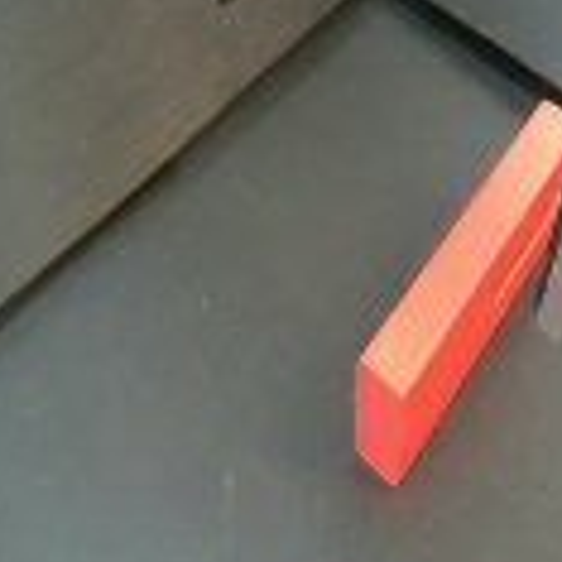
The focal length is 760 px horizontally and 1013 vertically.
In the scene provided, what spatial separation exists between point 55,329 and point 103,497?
53 mm

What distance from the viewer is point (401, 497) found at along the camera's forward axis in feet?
0.74

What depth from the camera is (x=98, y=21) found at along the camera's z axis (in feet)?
0.89

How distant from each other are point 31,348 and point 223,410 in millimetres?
69

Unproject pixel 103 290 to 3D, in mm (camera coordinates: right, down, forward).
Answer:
(-62, 2, 268)

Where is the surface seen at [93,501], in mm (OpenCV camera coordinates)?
(-56, 50, 231)

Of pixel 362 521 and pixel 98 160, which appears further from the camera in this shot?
pixel 98 160

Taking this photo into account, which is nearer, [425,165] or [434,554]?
[434,554]

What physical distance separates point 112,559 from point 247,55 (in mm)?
155

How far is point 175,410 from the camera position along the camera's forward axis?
24.3cm

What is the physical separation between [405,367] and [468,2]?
16.0 cm

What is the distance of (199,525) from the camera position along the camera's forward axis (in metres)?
0.23

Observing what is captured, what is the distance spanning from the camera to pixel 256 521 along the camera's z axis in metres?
0.22

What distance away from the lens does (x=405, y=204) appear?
0.28 m

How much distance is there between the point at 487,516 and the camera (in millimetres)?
219

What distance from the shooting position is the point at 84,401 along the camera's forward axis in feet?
0.81

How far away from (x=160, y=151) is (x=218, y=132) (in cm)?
2.8

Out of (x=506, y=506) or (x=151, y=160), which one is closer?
(x=506, y=506)

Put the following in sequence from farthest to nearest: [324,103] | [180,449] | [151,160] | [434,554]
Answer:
1. [324,103]
2. [151,160]
3. [180,449]
4. [434,554]

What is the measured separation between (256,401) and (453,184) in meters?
0.10

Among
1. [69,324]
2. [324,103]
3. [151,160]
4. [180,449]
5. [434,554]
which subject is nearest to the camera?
[434,554]

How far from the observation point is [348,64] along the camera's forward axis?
31.7 cm

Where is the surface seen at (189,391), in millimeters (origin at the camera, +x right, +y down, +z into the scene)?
(-29, 27, 247)
